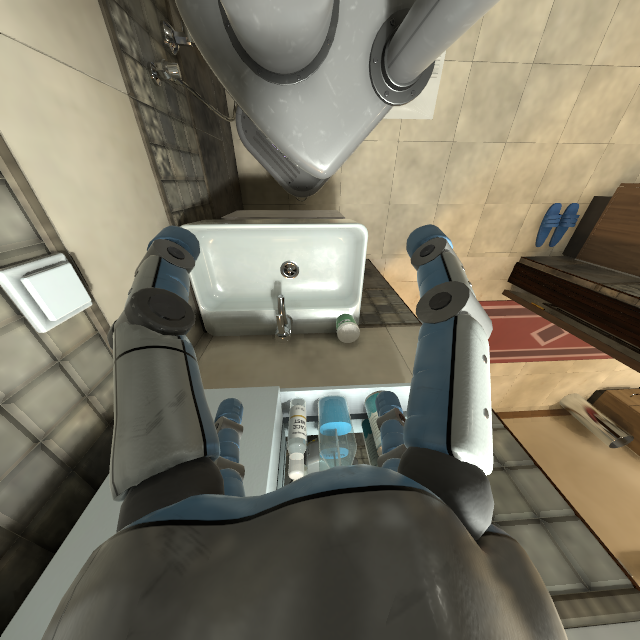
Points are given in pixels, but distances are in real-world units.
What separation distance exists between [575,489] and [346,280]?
2.813 meters

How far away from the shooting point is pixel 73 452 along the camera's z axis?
343 mm

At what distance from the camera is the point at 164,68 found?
52.1 centimetres

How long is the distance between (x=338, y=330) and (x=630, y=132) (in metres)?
2.048

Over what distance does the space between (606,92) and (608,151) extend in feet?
0.992

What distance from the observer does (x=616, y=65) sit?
1.110 meters

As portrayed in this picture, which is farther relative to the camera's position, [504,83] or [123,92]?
[504,83]

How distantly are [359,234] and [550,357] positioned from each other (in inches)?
101.98

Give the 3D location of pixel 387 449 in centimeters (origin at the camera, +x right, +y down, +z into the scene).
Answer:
(3.4, 6.4, 11.3)

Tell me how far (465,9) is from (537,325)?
2461 mm

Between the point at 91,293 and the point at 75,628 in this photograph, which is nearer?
the point at 75,628

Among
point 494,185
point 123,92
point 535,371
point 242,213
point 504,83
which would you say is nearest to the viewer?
point 123,92

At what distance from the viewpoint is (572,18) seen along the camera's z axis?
1021 mm

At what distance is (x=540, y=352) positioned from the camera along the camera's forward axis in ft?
6.834

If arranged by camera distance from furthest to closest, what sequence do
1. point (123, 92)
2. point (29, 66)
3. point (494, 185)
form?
1. point (494, 185)
2. point (123, 92)
3. point (29, 66)

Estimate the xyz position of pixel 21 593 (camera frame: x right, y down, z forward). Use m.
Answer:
(-0.364, 0.334, 0.278)

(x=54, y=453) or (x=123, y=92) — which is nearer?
(x=54, y=453)

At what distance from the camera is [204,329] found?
786 millimetres

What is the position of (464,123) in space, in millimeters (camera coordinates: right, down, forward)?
(756, -1028, 1192)

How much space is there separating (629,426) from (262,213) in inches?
146.86

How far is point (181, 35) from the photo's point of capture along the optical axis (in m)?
0.611

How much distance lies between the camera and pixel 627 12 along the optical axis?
1.021 meters

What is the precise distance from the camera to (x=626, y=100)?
118.2 centimetres
